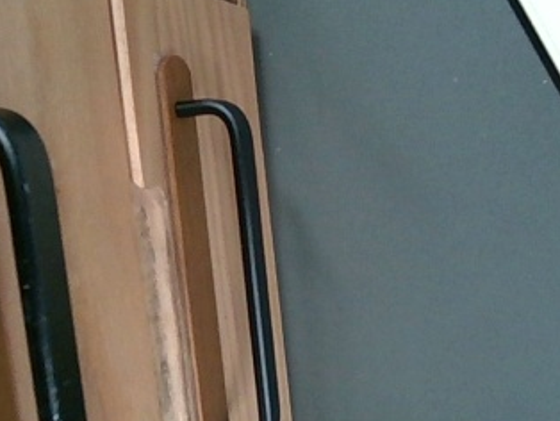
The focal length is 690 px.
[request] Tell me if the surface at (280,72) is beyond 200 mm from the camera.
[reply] Yes
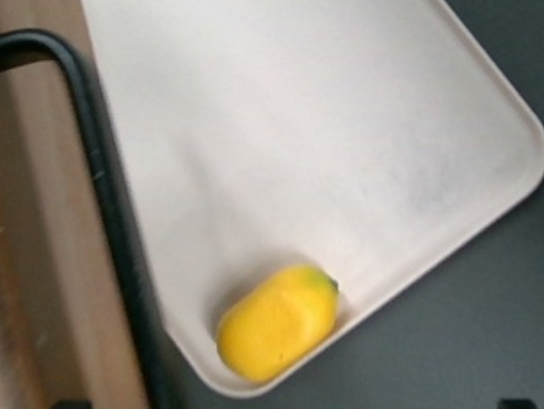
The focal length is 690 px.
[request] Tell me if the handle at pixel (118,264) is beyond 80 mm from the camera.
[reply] Yes
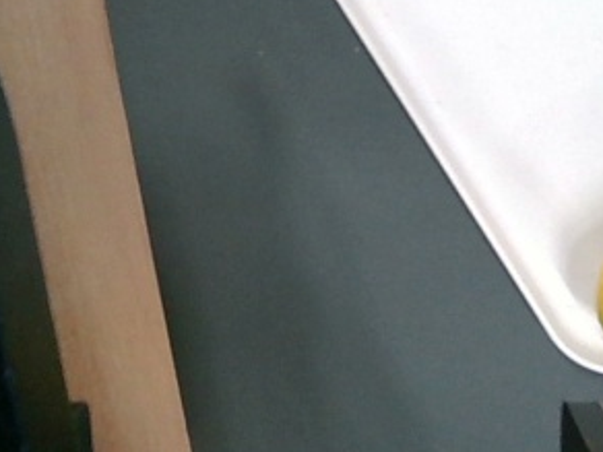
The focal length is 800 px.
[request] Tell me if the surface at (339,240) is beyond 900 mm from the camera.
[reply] No
